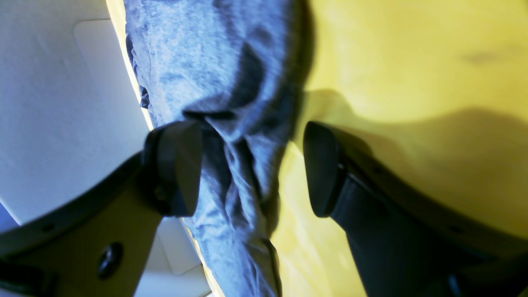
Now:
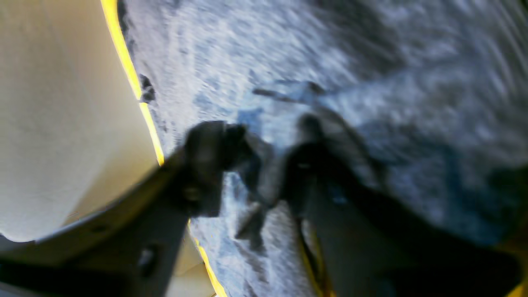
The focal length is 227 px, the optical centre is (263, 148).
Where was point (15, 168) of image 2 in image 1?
[45, 175]
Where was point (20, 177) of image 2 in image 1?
[48, 184]
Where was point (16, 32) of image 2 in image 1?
[57, 70]
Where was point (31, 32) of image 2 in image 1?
[67, 70]
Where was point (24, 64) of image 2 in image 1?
[60, 93]
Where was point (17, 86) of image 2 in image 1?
[54, 109]
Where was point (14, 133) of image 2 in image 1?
[48, 145]
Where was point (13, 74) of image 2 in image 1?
[52, 100]
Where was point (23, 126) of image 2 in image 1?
[55, 139]
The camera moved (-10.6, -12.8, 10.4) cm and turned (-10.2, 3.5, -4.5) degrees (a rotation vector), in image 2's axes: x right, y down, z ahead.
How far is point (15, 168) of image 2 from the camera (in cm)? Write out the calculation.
Same point in image 1: (45, 175)
Lens distortion: too large to triangulate
Depth by eye ≈ 49.0 cm
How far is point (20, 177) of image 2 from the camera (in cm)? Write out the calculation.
Same point in image 1: (48, 184)
Lens distortion: too large to triangulate
Depth by eye ≈ 50.9 cm
